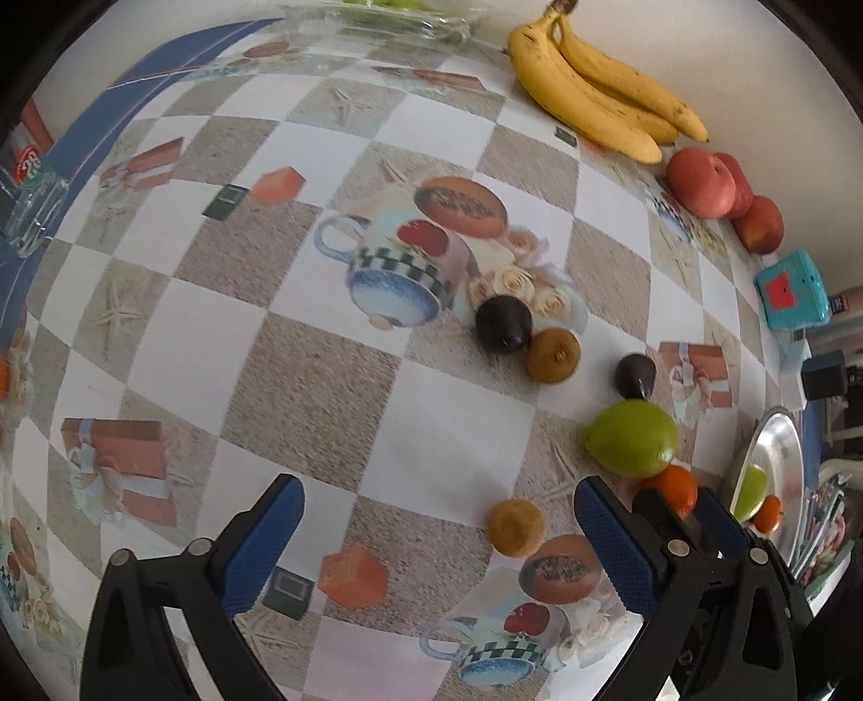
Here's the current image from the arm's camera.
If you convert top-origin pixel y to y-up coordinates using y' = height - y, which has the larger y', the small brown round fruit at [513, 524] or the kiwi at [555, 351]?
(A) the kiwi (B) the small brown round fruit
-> A
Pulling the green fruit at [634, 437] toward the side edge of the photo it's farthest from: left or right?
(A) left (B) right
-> A
